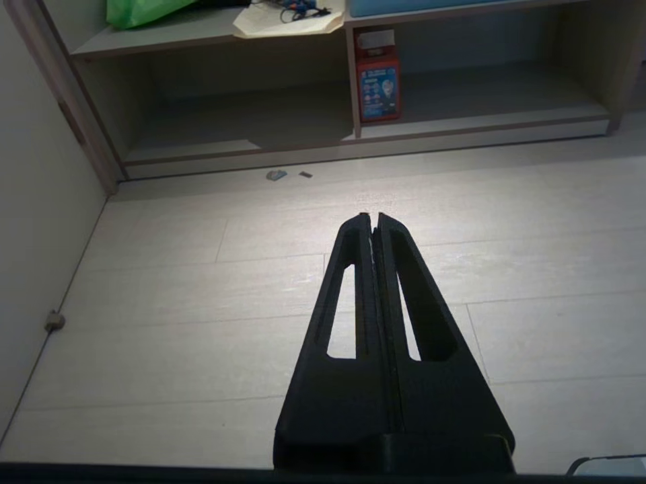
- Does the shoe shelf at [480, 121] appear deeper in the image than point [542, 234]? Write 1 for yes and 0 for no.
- 1
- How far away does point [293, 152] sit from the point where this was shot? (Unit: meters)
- Approximately 1.410 m.
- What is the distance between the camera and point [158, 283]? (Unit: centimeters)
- Approximately 110.0 cm.
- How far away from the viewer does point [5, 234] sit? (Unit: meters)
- Approximately 0.962 m.
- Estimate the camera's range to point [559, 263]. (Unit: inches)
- Approximately 38.7 in.
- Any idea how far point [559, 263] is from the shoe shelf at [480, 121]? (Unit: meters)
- Approximately 0.578 m.
